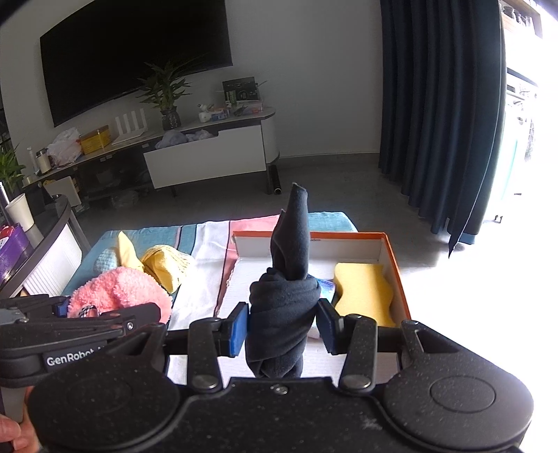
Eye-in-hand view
Question: Depth of pixel (119, 70) minus depth of pixel (77, 239)?
Answer: 35 centimetres

Question: Is the yellow wavy-edged sponge block located at (362, 289) nearer than 40 centimetres to the camera or not? Return a boolean.
Answer: true

Question: Check whether the distance from the camera to pixel (186, 210) exceeds 200 centimetres. Return a boolean.
Answer: false

Question: Which of these two is further from the camera: pixel (83, 288), pixel (225, 24)?
Answer: pixel (225, 24)

Question: What's the camera depth reading for pixel (219, 425)?
Answer: 4 centimetres

Question: What's the distance from my viewpoint to pixel (317, 348)?
Answer: 27 centimetres

Question: Can you estimate how far pixel (317, 348) is from the yellow wavy-edged sponge block located at (362, 289)?
Answer: 9 centimetres

